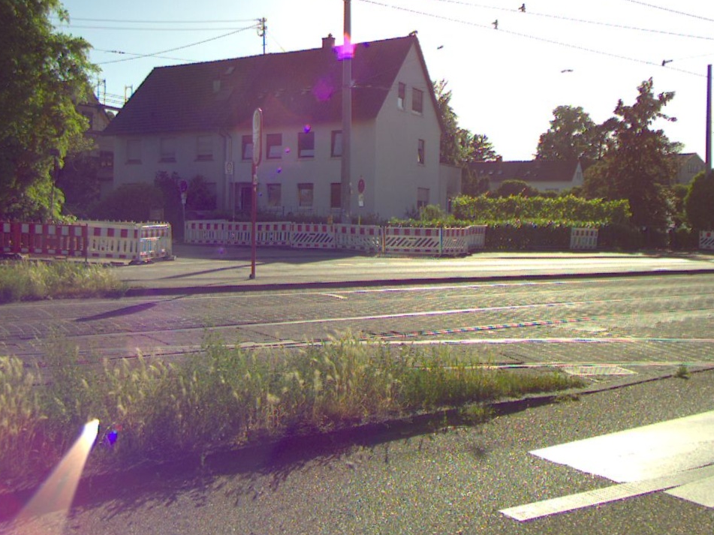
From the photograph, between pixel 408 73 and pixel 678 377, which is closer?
pixel 678 377

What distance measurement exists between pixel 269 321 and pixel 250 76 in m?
37.9

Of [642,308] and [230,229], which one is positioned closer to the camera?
[642,308]

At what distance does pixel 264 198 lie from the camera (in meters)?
42.2

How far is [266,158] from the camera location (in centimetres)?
4164

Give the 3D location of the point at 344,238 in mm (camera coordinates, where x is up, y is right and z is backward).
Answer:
(1151, -549, -29846)

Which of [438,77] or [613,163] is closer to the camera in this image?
[613,163]

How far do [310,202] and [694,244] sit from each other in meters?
20.7

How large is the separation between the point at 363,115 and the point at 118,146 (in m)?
17.9

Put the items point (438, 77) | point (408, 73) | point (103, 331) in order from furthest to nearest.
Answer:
point (438, 77), point (408, 73), point (103, 331)

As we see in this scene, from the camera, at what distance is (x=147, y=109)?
46.2m

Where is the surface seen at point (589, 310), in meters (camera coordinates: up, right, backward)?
(-0.60, 3.50, -12.11)

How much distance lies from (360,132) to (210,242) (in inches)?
513

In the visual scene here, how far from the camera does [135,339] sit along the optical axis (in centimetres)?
783

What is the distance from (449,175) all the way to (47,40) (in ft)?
105

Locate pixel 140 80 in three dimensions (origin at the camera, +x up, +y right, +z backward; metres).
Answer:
(12.54, -15.17, -49.43)

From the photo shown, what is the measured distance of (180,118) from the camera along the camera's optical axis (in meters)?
43.9

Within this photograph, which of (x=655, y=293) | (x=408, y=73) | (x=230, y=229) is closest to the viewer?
(x=655, y=293)

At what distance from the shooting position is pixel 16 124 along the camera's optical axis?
20.8 metres

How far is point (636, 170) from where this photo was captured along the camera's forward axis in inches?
1888

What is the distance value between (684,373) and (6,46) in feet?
63.4

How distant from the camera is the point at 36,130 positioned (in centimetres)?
2252

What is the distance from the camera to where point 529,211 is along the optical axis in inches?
1495
